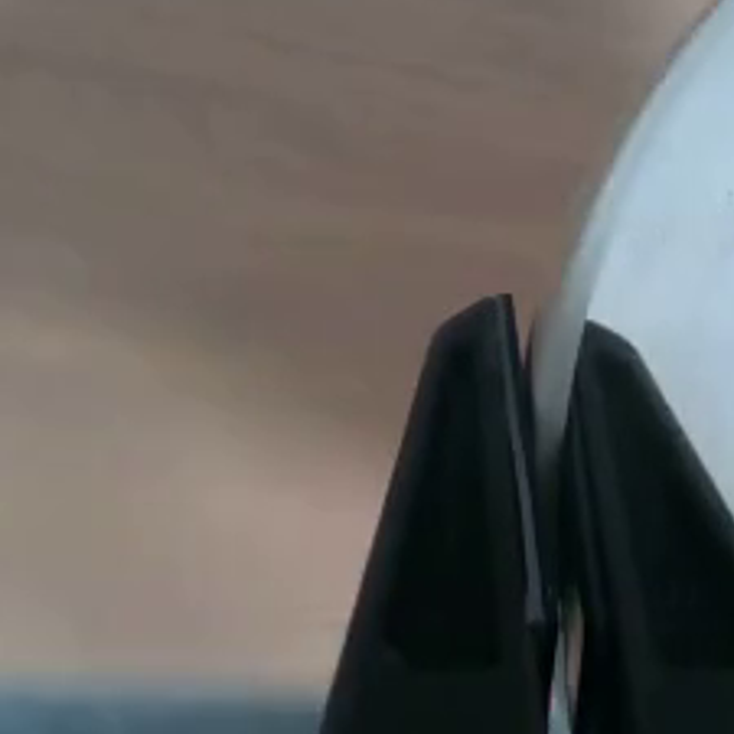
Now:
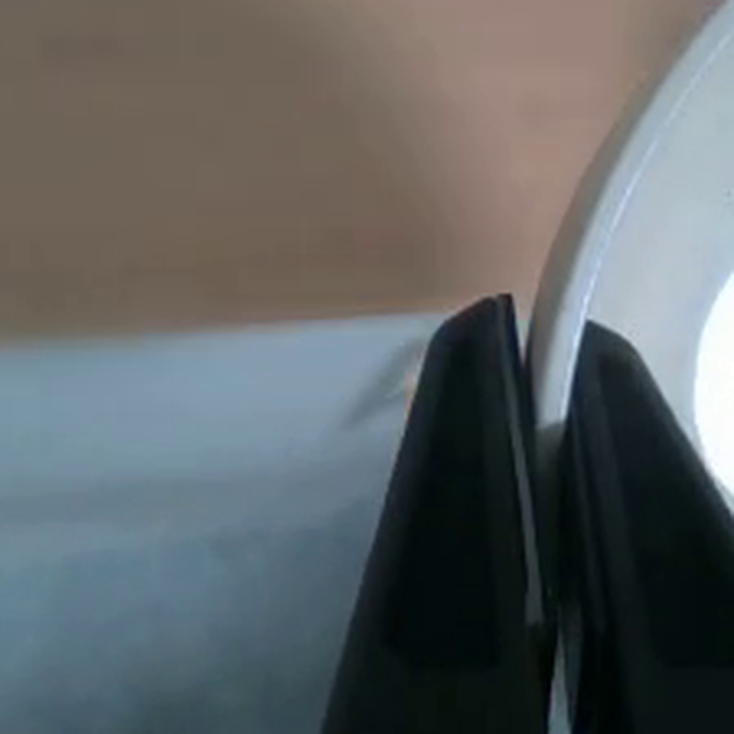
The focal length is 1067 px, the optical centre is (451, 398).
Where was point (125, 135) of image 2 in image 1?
[302, 437]
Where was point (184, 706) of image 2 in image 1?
[178, 731]
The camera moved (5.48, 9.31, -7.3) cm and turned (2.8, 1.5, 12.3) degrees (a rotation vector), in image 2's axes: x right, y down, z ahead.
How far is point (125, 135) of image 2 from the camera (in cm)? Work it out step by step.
Same point in image 1: (302, 437)
Lens distortion: small
With the camera's turn undone = (302, 437) rotated by (-2.8, -1.5, -12.3) degrees = (290, 523)
Parallax in y = 523 - 135 = 388 px
Pixels from centre = 523 - 398 = 125 px
Depth = (focal length * move down - pixels from centre * move ahead) / parallax = (1067 * 9.31 - 125 * (-7.3)) / 388 = (9933.77 - (-912.5)) / 388 = 10846.27 / 388 = 28.0 cm
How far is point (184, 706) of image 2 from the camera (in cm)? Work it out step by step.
Same point in image 1: (178, 731)
Lens distortion: small
With the camera's turn undone = (178, 731) rotated by (-2.8, -1.5, -12.3) degrees = (228, 846)
Parallax in y = 846 - 706 = 140 px
Pixels from centre = 846 - 398 = 448 px
Depth = (focal length * move down - pixels from centre * move ahead) / parallax = (1067 * 9.31 - 448 * (-7.3)) / 140 = (9933.77 - (-3270.4)) / 140 = 13204.17 / 140 = 94.3 cm
